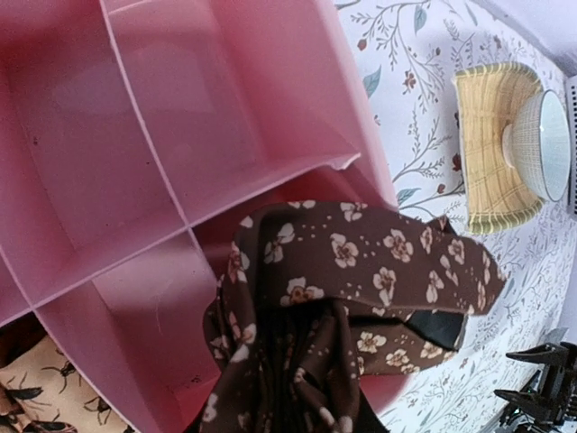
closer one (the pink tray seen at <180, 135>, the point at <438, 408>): the pink tray seen at <180, 135>
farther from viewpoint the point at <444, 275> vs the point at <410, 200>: the point at <410, 200>
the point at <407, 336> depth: 4.3 inches
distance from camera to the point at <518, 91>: 10.0 inches
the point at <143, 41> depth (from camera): 5.2 inches
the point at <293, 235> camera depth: 3.7 inches
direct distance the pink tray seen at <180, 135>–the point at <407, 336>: 5.5 inches
